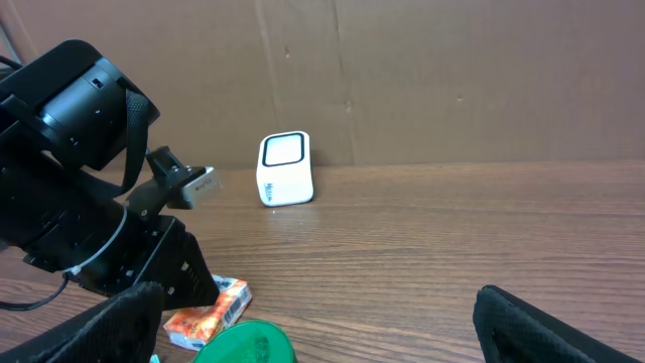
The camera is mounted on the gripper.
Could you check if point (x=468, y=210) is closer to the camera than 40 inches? yes
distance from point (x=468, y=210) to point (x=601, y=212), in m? The straight-line distance between point (x=468, y=210) and point (x=601, y=212) is 0.152 meters.
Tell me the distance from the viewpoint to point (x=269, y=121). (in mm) The distance from the camera to point (x=269, y=121) is 670 millimeters.
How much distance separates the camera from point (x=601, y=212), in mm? Point (x=601, y=212) sits 401 millimeters from the camera.
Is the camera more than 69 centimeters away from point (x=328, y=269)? no
